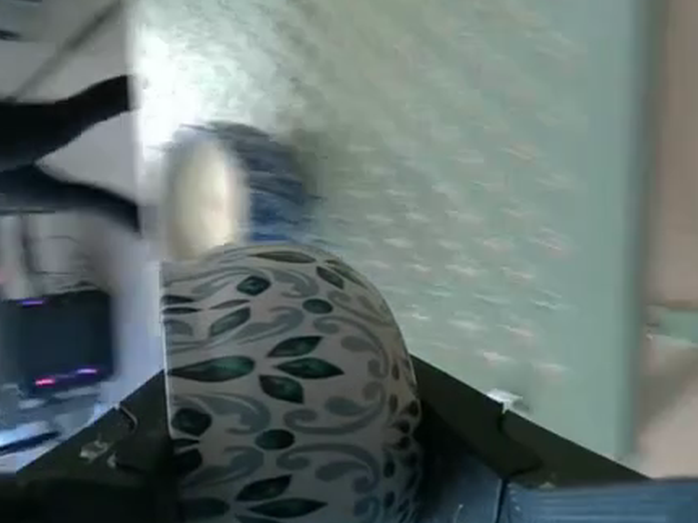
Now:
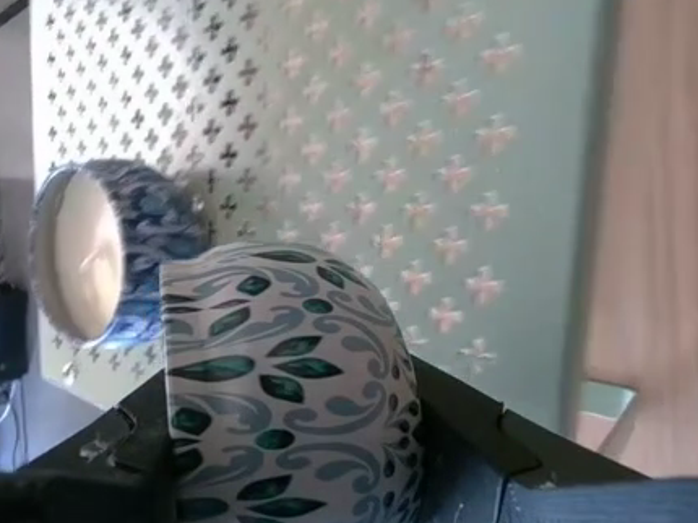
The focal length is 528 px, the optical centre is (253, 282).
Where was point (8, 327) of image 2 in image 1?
[99, 331]
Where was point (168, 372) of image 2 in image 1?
on the gripper
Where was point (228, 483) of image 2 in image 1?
moved
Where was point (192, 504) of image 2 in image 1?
on the gripper
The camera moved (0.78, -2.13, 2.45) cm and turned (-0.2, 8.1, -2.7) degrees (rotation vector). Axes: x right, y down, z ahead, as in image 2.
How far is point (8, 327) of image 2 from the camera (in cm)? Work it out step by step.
In image 1: (99, 331)
Lens distortion: small
Without the rotation = (99, 331) rotated by (0.2, -8.1, 2.7) degrees = (12, 322)
Disparity in y = 322 − 327 = -5 px, too small to triangulate
Estimated depth ≈ 234.6 cm
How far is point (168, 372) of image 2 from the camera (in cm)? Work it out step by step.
In image 1: it moves with the camera, so can't triangulate
Estimated depth ≈ 7.0 cm
